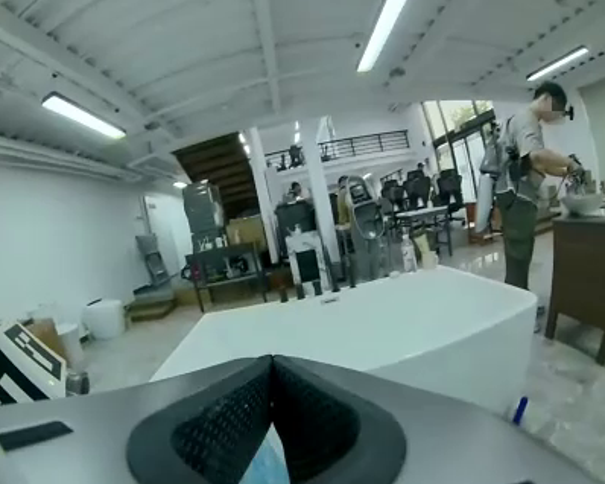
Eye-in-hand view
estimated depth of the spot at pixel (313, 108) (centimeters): 332.4
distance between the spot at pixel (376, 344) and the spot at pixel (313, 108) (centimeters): 355.7
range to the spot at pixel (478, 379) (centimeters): 63.8
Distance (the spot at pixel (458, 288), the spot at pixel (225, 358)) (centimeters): 105.1
